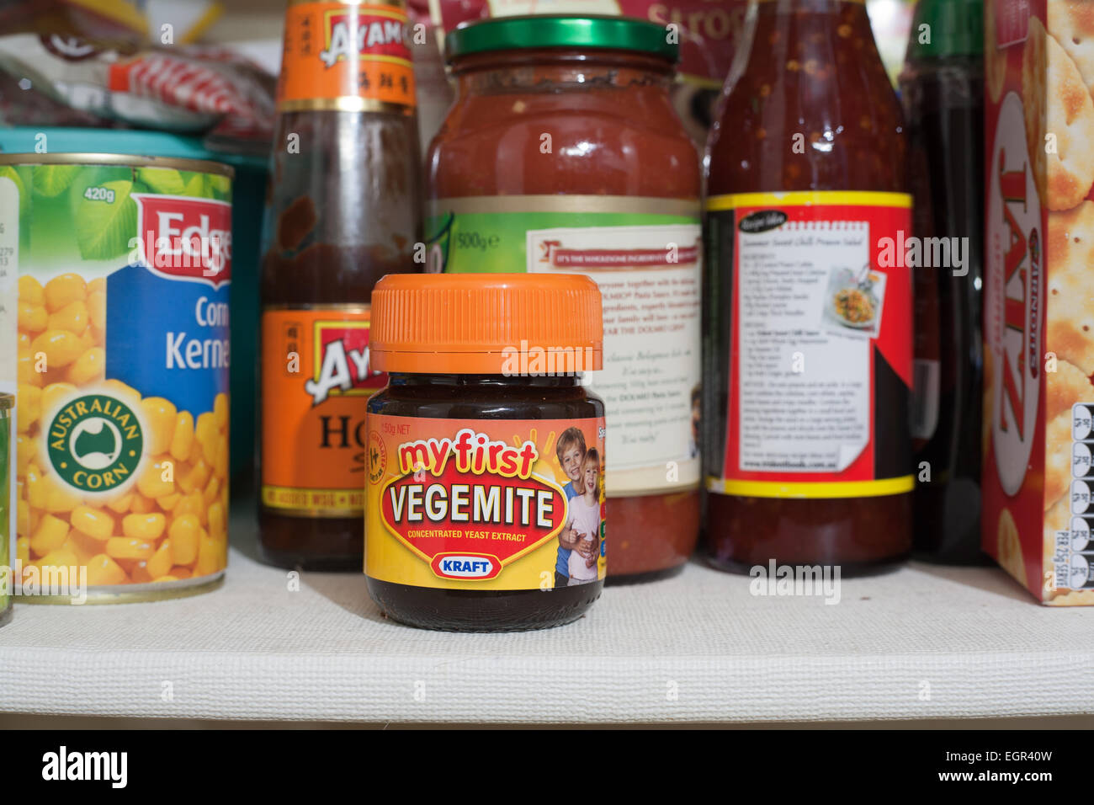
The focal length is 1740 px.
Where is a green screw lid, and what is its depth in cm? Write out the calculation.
Pixel: (561, 34)
Endpoints: (448, 36), (677, 34)
Span in the image = √((677 − 448)² + (36 − 34)²) = 229 px
Real span ≈ 6.2 cm
Distance = focal length × real span / span in the image = 1740 × 6.2 / 229 = 47.1 cm
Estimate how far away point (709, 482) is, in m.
0.501
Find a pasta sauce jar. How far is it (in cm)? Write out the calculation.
Pixel: (602, 218)
Endpoints: (518, 17), (685, 560)
Span in the image = √((685 − 518)² + (560 − 17)²) = 568 px
Real span ≈ 15.4 cm
Distance = focal length × real span / span in the image = 1740 × 15.4 / 568 = 47.2 cm
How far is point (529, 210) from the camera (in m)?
0.459
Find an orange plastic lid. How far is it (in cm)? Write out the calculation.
Pixel: (487, 324)
Endpoints: (371, 324), (602, 324)
Span in the image = 602 − 371 = 231 px
Real span ≈ 5.6 cm
Distance = focal length × real span / span in the image = 1740 × 5.6 / 231 = 42.2 cm
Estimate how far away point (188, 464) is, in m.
0.456
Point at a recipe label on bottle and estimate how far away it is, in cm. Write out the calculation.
Pixel: (815, 343)
Endpoints: (813, 192), (820, 496)
Span in the image = √((820 − 813)² + (496 − 192)²) = 304 px
Real span ≈ 8.4 cm
Distance = focal length × real span / span in the image = 1740 × 8.4 / 304 = 48.1 cm
